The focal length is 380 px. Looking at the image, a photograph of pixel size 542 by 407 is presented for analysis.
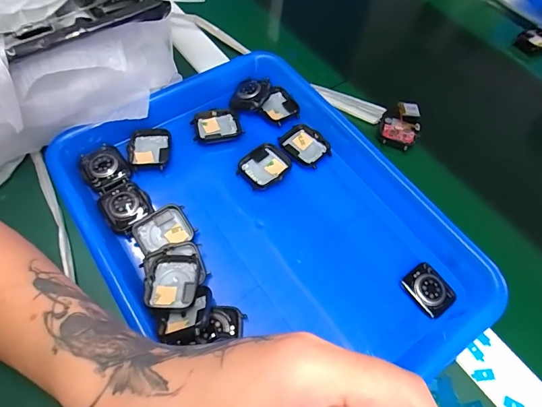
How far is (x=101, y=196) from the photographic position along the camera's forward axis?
0.328m

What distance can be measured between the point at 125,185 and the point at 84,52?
110 mm

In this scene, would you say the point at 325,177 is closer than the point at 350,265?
No

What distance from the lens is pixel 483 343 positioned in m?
0.291

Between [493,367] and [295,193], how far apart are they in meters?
0.205

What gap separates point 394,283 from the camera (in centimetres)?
31.2

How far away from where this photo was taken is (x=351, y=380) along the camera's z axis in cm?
13.7

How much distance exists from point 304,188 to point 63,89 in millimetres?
222

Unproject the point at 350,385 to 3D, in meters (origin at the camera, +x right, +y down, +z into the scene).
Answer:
(0.029, 0.066, 0.136)

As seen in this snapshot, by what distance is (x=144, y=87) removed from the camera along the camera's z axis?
361 mm

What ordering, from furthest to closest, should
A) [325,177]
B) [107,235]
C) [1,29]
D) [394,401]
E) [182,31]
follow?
[182,31]
[325,177]
[107,235]
[1,29]
[394,401]

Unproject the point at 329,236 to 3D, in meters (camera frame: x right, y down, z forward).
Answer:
(0.052, 0.029, 0.330)

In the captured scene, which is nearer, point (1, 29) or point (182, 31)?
point (1, 29)

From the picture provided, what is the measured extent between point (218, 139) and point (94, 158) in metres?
0.113

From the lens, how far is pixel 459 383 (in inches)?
10.86

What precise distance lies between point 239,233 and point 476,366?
0.687ft

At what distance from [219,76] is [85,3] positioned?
139 mm

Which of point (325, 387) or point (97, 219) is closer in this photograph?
point (325, 387)

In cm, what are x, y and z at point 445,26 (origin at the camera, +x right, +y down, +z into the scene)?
(100.4, -101.6, 215.9)

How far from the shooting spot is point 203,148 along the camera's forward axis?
0.365m

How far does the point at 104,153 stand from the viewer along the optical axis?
34.6cm

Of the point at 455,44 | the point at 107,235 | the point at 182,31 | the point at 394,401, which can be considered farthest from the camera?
the point at 455,44

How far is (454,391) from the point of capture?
27.2 centimetres
